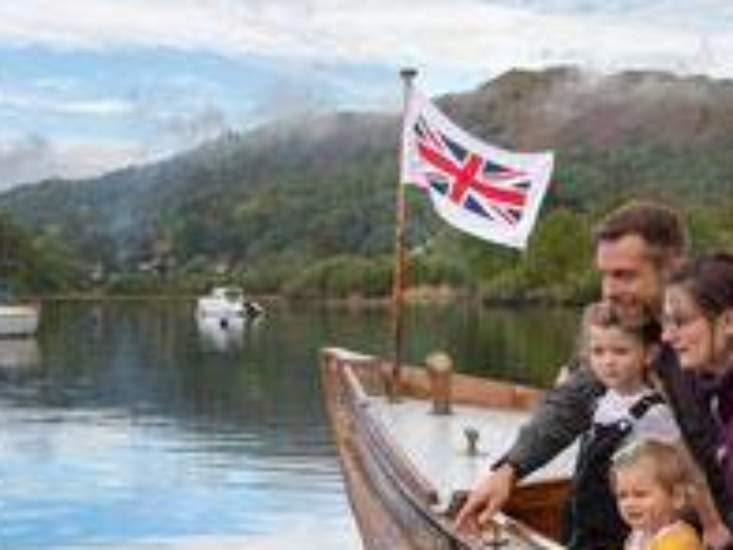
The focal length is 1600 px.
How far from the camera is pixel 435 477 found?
12.1 meters

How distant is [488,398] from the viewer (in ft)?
60.2

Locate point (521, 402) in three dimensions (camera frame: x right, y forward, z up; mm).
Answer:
(1734, 17788, -1424)

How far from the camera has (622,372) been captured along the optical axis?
21.9 ft

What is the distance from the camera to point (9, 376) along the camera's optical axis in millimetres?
51567

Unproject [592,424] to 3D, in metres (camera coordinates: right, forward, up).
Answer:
(1.00, 7.06, -0.67)

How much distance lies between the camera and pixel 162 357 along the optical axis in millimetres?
63887

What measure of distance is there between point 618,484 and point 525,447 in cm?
117

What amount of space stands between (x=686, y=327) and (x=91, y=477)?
19.6 meters

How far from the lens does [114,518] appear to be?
1999cm

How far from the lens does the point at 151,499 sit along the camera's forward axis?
21416mm

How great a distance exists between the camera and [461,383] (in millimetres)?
18597

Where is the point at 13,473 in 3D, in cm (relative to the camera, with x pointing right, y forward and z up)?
(-540, 2449, -305)

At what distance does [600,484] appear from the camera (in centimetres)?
722
